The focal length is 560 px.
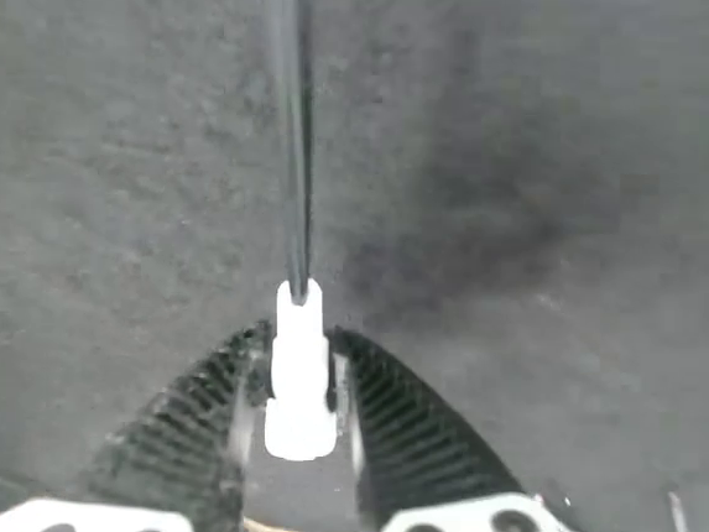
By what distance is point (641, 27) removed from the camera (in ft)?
0.293

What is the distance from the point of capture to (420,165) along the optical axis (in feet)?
0.363

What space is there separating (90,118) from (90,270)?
0.047 meters

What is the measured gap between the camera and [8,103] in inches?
4.26

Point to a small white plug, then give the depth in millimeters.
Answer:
(300,391), 118 millimeters

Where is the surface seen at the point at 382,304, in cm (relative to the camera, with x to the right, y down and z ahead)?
(0.7, 1.0, 14.1)

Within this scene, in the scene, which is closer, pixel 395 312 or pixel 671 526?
pixel 395 312

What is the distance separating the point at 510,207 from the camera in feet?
0.382

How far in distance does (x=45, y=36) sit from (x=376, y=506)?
96 millimetres

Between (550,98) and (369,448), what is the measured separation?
6.7 centimetres

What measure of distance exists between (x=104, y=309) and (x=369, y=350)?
0.254ft

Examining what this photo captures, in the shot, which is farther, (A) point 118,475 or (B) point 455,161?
(B) point 455,161

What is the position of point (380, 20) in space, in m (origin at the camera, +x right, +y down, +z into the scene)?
(0.004, -0.040, 0.091)

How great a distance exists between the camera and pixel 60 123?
0.111 metres

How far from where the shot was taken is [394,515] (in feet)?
0.262

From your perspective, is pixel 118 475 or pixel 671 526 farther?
pixel 671 526

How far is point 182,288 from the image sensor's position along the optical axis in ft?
0.470

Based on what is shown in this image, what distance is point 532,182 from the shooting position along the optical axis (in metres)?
0.112
